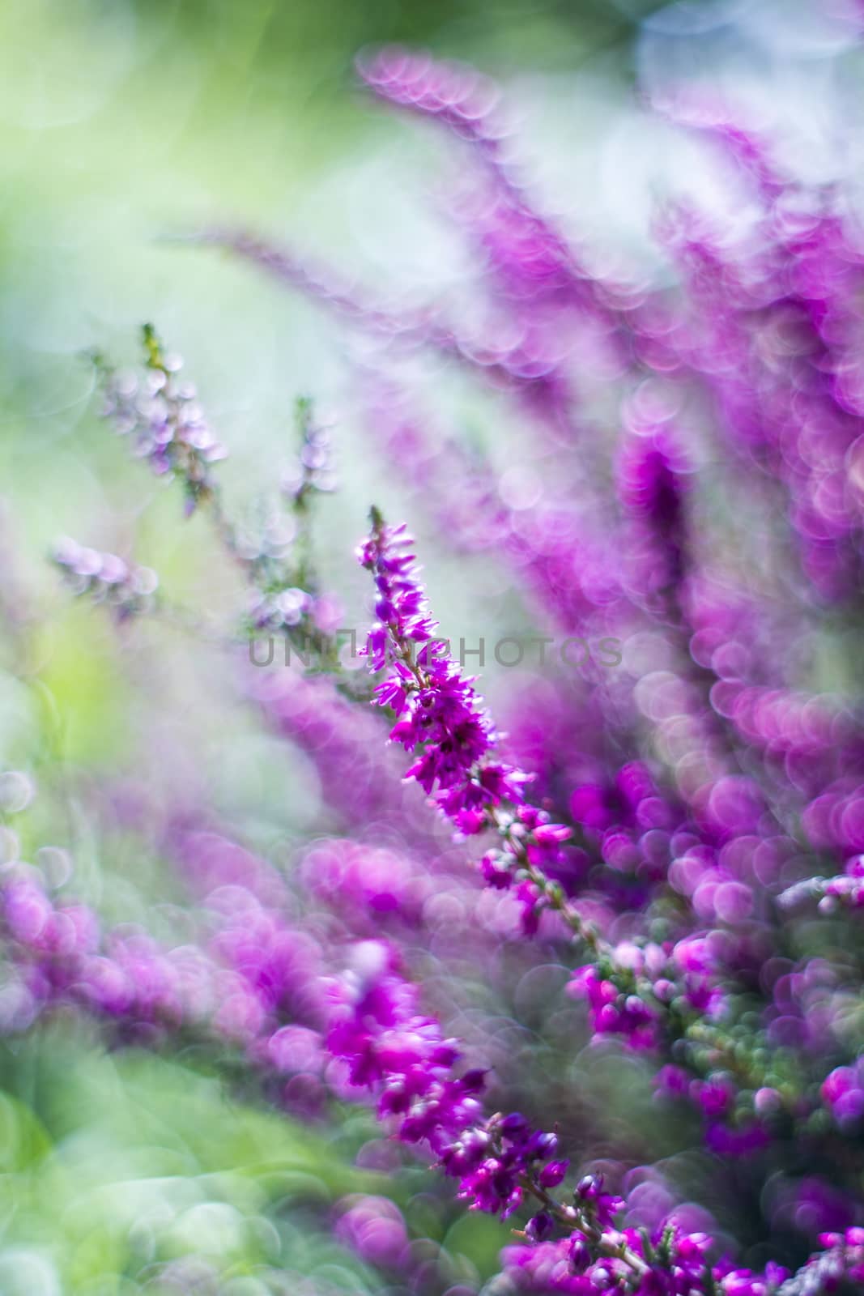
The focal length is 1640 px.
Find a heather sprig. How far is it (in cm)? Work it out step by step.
Location: (163, 419)
Opposite edges: (99, 355), (209, 498)
Span in pixels = √((209 - 99)² + (498 - 355)²) = 180 px
Physical span ≈ 2.7 cm
Depth = focal length · physical span / span in pixels = 1640 · 2.7 / 180 = 24.6 cm
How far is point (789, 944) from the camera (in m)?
0.27
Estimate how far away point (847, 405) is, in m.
0.28
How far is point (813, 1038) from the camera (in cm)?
25.9
